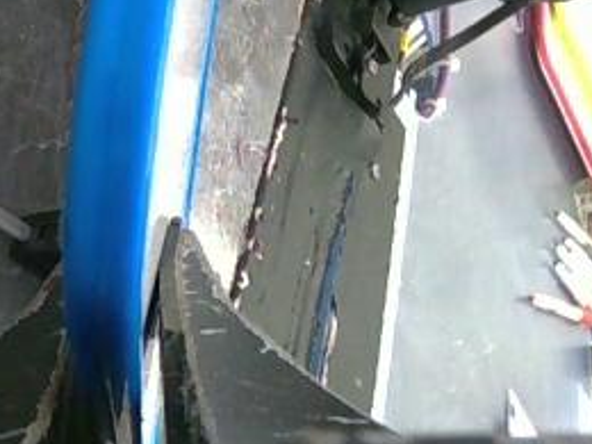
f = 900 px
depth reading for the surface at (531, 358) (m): 0.691
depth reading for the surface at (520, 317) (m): 0.680
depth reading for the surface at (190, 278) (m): 0.121
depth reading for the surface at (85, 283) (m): 0.087
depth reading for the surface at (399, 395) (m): 0.467
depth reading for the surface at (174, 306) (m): 0.109
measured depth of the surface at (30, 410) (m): 0.080
